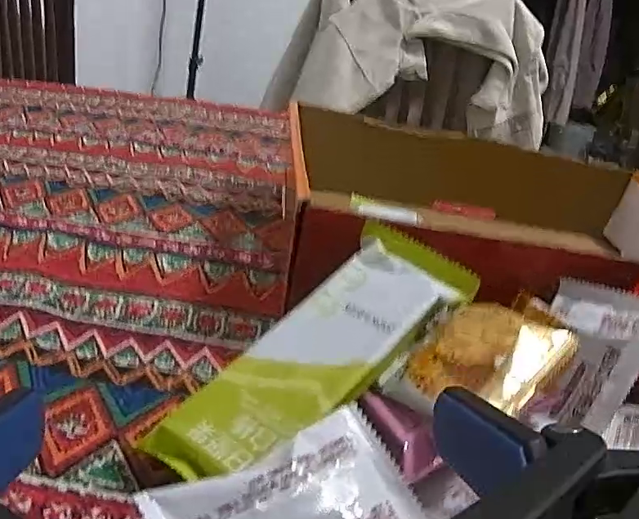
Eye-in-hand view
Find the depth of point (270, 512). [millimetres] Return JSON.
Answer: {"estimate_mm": 169}
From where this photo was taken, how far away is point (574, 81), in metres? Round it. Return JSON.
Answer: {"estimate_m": 3.10}
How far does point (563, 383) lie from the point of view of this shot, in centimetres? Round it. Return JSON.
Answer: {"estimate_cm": 24}
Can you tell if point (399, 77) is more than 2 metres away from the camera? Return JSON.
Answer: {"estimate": false}
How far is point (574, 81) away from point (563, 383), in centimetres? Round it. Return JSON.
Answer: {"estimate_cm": 332}
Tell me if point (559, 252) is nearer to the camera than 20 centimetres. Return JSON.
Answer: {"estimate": false}
